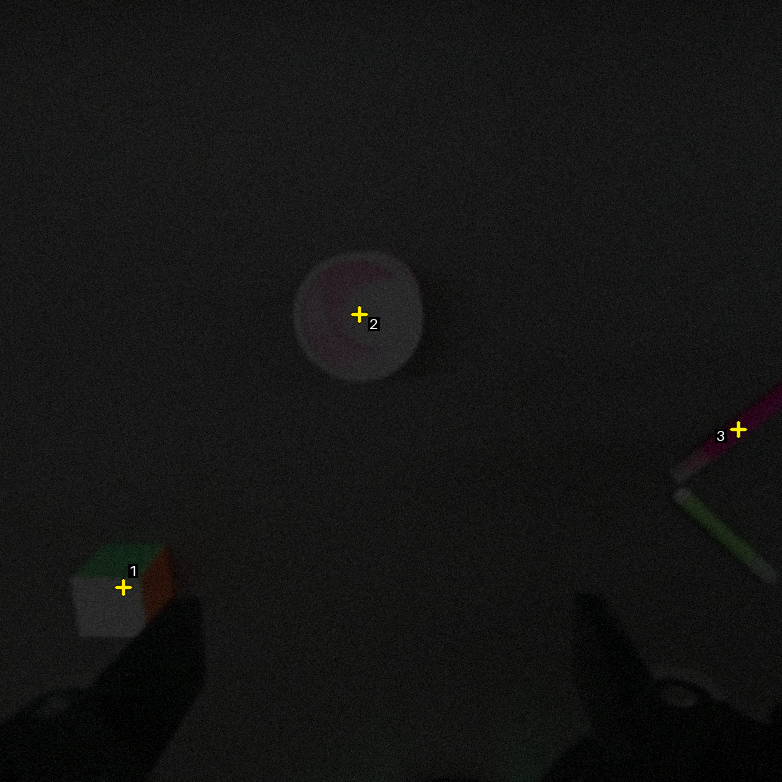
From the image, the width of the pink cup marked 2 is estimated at 8.9 centimetres.
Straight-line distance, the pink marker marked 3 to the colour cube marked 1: 55.3 centimetres.
